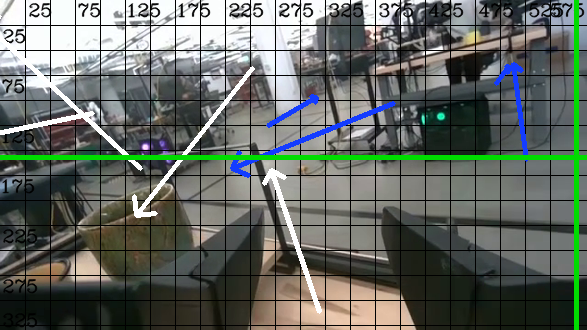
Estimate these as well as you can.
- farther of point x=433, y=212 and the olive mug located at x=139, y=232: point x=433, y=212
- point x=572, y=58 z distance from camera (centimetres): 392
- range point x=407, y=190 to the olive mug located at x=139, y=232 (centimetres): 221
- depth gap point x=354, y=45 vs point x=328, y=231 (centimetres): 90
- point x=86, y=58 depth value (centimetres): 491
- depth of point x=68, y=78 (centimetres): 482
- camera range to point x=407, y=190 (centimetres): 226
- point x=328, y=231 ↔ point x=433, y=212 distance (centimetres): 68
